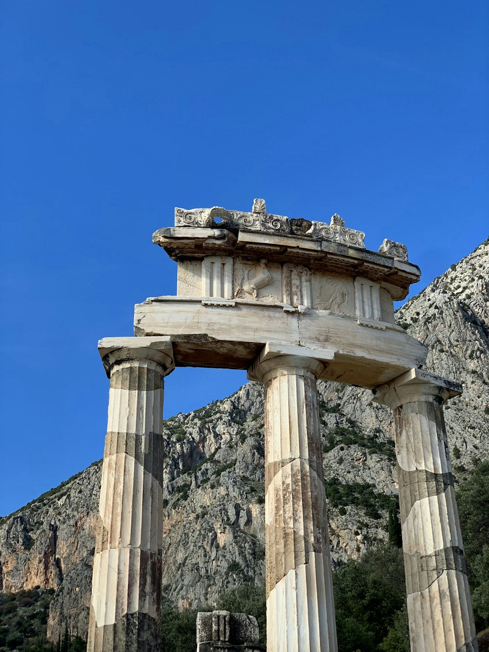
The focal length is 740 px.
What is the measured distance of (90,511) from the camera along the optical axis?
259ft

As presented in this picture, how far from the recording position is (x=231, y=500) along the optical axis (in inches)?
2707

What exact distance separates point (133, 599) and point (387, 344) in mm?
7991

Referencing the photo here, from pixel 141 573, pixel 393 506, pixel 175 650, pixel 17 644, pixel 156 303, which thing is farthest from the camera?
pixel 17 644

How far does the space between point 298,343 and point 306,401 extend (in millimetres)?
1319

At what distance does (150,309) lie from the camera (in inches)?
618

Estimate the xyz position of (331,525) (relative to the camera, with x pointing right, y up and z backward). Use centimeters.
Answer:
(727, -1666, -6197)

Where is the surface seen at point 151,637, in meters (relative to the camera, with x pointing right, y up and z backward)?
(-1.63, -5.46, -12.99)

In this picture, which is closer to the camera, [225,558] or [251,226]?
[251,226]

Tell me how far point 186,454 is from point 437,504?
209 feet

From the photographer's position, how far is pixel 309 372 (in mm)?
16125

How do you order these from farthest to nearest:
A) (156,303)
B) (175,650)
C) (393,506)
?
(393,506) → (175,650) → (156,303)

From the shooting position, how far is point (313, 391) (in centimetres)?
1606

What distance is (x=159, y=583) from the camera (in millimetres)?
13727

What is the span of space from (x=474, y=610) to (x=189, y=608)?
100 feet

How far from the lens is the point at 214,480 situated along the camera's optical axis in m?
72.5

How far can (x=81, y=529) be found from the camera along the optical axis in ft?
261

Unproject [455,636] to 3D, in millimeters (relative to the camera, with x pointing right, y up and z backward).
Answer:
(4241, -6227, -14844)

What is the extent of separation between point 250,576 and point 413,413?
46.9 metres

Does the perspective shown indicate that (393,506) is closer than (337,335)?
No

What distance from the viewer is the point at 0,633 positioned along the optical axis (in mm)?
68562

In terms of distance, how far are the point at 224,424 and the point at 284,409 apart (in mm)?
64982

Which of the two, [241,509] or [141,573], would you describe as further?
[241,509]
